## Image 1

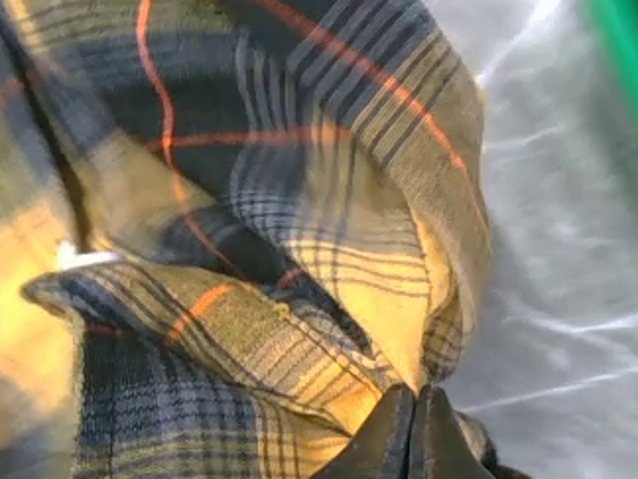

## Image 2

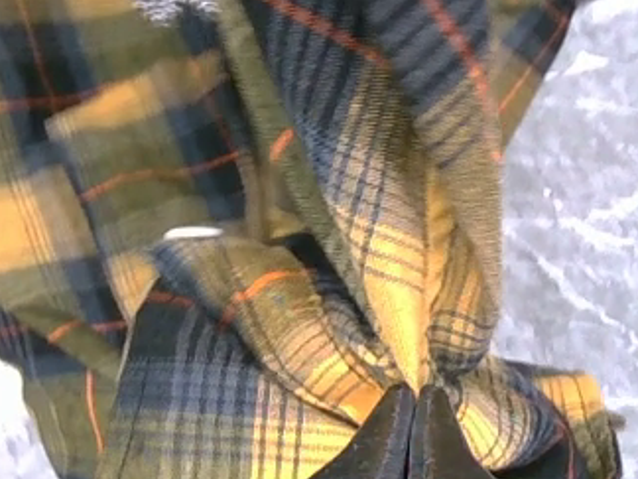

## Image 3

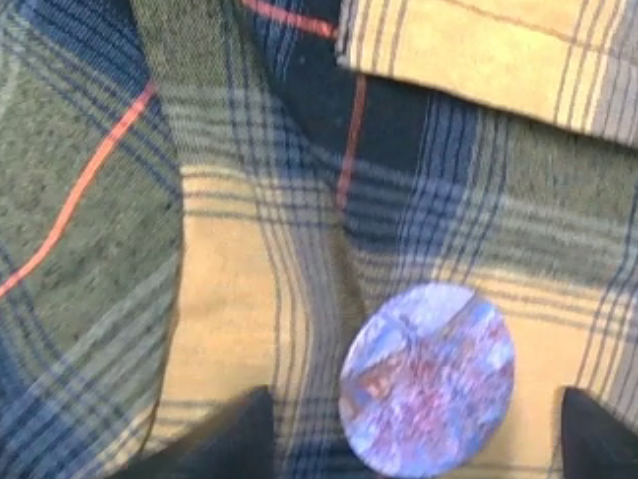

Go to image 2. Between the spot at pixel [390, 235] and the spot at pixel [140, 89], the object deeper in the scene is the spot at pixel [140, 89].
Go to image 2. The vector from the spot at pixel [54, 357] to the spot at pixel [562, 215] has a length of 28.7 centimetres.
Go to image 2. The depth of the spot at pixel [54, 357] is 36.4 centimetres.
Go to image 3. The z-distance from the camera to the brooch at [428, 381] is 16.3 centimetres.
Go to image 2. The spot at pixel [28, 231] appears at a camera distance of 36.9 centimetres.
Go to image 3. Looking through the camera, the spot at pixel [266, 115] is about 14.9 centimetres away.
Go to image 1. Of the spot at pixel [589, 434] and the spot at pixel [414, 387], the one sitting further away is the spot at pixel [589, 434].
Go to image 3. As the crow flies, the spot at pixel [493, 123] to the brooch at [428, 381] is 5.5 centimetres.
